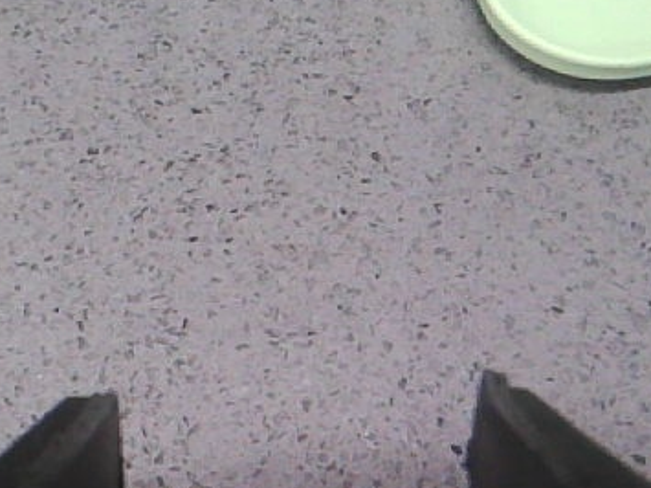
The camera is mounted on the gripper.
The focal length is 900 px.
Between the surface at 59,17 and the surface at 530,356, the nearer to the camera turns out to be the surface at 530,356.
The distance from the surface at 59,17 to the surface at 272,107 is 7 centimeters.
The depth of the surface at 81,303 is 22 centimeters.
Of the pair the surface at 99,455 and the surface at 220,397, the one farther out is the surface at 220,397.
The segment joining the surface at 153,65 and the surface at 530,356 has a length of 14 centimeters.
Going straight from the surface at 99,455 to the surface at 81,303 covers 12 centimeters.
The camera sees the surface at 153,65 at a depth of 26 centimeters.
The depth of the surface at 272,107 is 26 centimeters.
